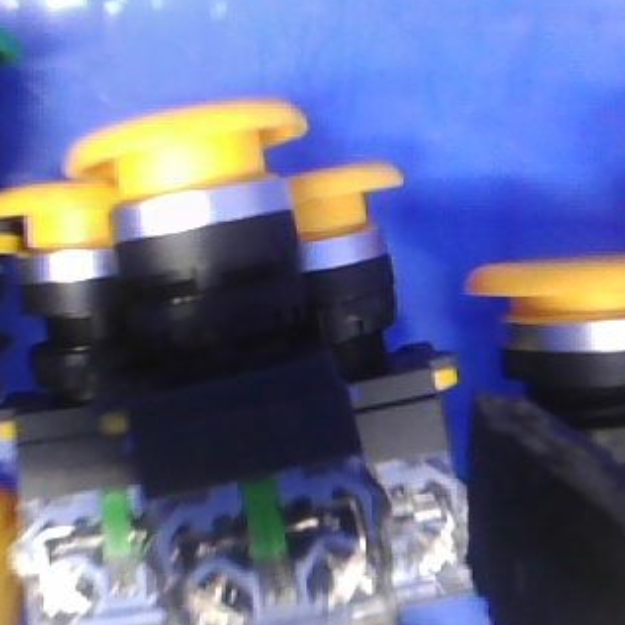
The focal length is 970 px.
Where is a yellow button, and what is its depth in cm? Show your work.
Pixel: (202, 145)
Endpoints: (65, 169), (305, 127)
Apparent size = sqrt((305 - 65)^2 + (169 - 127)^2) = 244 px
Physical size: about 3.8 cm
Distance = focal length * physical size / apparent size = 970 * 3.8 / 244 = 15.1 cm
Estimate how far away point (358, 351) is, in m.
0.168
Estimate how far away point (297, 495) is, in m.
0.137
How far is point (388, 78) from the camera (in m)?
0.197
